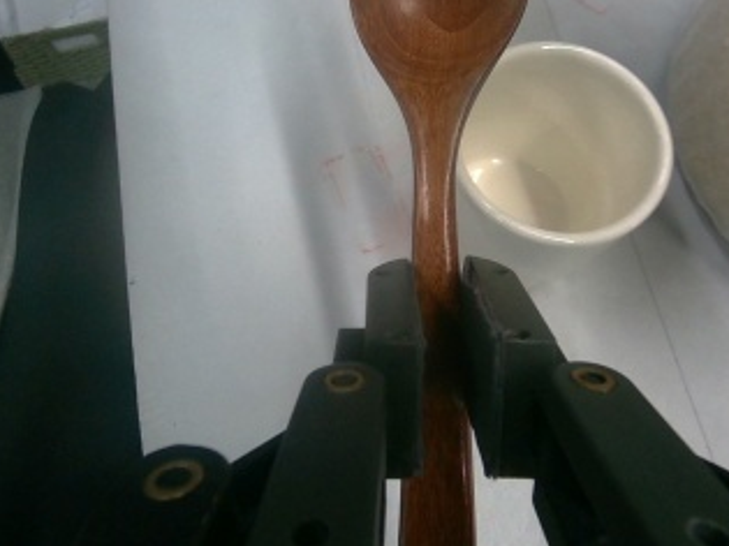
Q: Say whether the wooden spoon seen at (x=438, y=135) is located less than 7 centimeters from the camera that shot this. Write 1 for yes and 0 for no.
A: 0
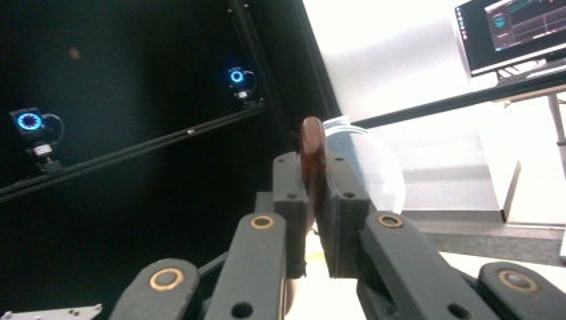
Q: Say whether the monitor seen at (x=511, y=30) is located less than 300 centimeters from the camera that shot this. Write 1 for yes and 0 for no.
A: 1
